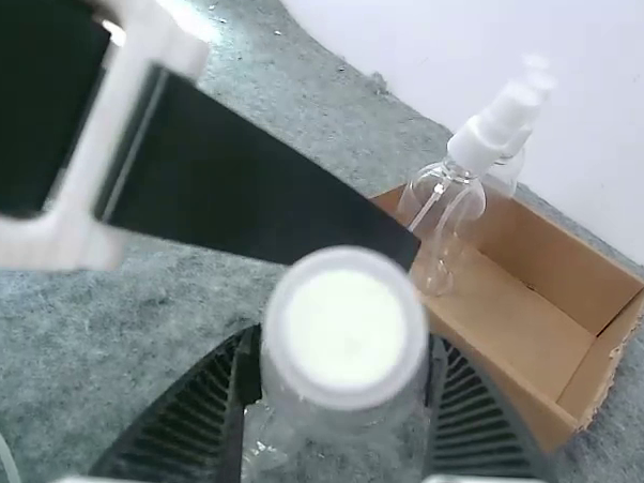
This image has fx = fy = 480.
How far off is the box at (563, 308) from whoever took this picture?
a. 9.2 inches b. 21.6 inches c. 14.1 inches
c
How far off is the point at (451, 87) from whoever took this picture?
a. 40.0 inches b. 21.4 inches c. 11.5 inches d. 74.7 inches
b
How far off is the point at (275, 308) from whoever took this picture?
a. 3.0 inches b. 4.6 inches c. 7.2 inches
b
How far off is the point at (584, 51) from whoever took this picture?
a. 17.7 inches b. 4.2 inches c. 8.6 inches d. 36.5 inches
a
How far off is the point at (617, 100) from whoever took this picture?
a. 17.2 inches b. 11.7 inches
a
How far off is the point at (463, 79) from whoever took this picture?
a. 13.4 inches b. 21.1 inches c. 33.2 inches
b
